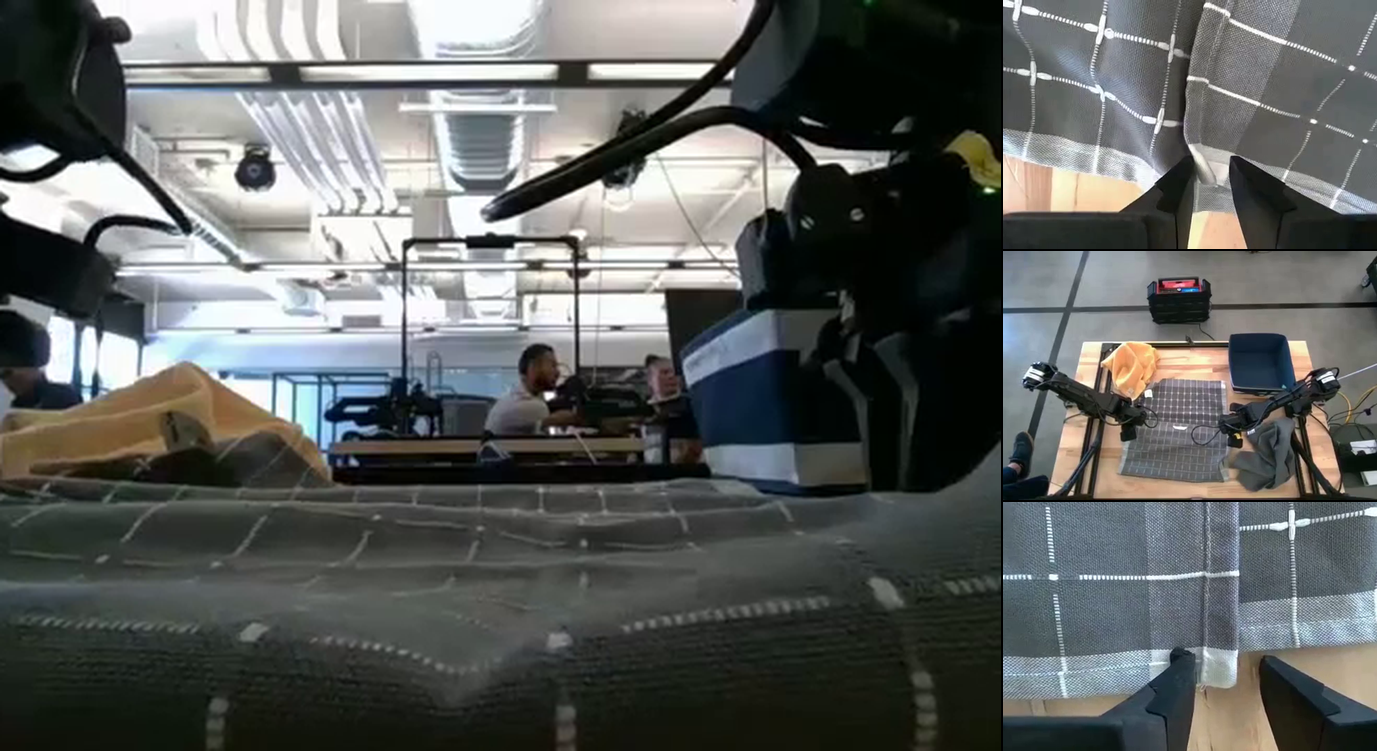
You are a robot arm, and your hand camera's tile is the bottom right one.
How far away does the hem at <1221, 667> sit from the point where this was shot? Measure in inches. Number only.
4.2
